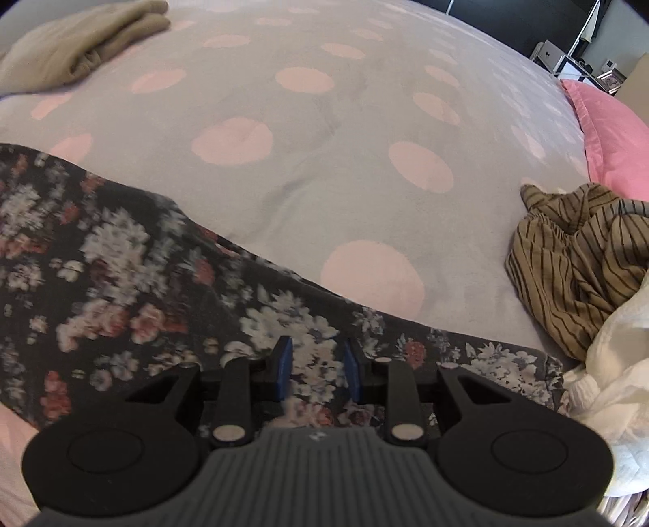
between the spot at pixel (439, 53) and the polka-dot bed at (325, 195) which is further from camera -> the spot at pixel (439, 53)
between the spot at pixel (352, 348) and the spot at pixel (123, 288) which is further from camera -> the spot at pixel (123, 288)
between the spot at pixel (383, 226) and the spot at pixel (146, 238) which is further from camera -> the spot at pixel (383, 226)
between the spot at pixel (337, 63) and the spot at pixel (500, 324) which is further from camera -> the spot at pixel (337, 63)
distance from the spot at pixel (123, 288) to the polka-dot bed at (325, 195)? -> 16.1 centimetres
